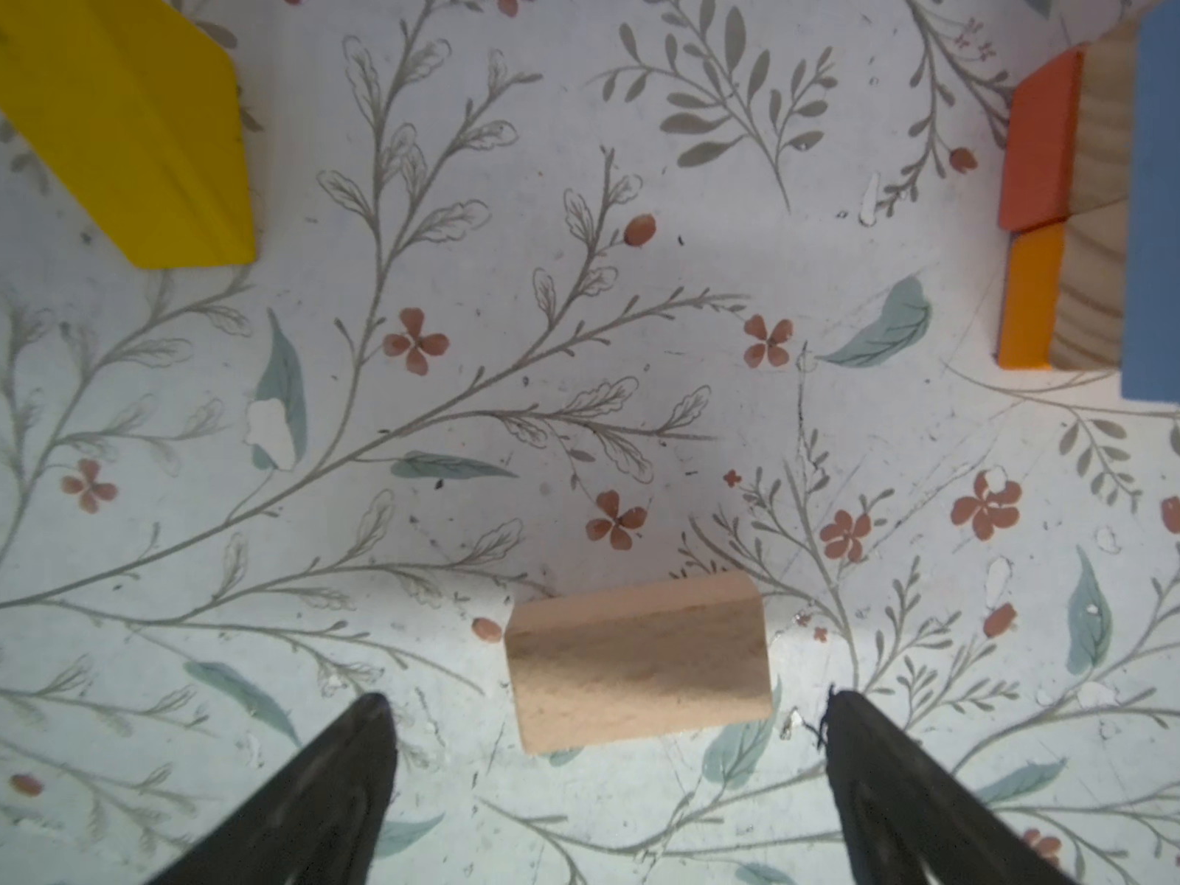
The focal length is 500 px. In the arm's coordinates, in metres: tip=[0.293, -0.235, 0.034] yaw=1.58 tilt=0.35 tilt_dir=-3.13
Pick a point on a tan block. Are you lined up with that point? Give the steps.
Tan block: at (636, 666)
Going straight down, the gripper lands at: (611, 683)
Offset right in the image ≈ 0.005 m
Offset up in the image ≈ 0.004 m
Image right, in the arm's axes = (cos(yaw), sin(yaw)) = (cos(1.58), sin(1.58)) = (-0.009, 1.000)
Image up, in the arm's axes = (-sin(yaw), cos(yaw)) = (-1.000, -0.009)
Move = offset right · image right + offset up · image up = 0.005 · (-0.009, 1.000) + 0.004 · (-1.000, -0.009) = (-0.004, 0.005) m
Target = tip + move = (0.293, -0.235) + (-0.004, 0.005) = (0.289, -0.230) m
Distance to move = √((-0.004)² + 0.005²) = 0.006 m
Lined up (within 0.02 m)? 0.006 < 0.02, so yes
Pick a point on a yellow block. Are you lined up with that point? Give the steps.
Yellow block: at (110, 130)
Going straight down, the gripper lands at: (611, 683)
Offset right in the image ≈ -0.092 m
Offset up in the image ≈ 0.104 m
Image right, in the arm's axes = (cos(yaw), sin(yaw)) = (cos(1.58), sin(1.58)) = (-0.009, 1.000)
Image up, in the arm's axes = (-sin(yaw), cos(yaw)) = (-1.000, -0.009)
Move = offset right · image right + offset up · image up = -0.092 · (-0.009, 1.000) + 0.104 · (-1.000, -0.009) = (-0.103, -0.093) m
Target = tip + move = (0.293, -0.235) + (-0.103, -0.093) = (0.190, -0.328) m
Distance to move = √((-0.103)² + (-0.093)²) = 0.139 m
Lined up (within 0.02 m)? 0.139 ≥ 0.02, so no
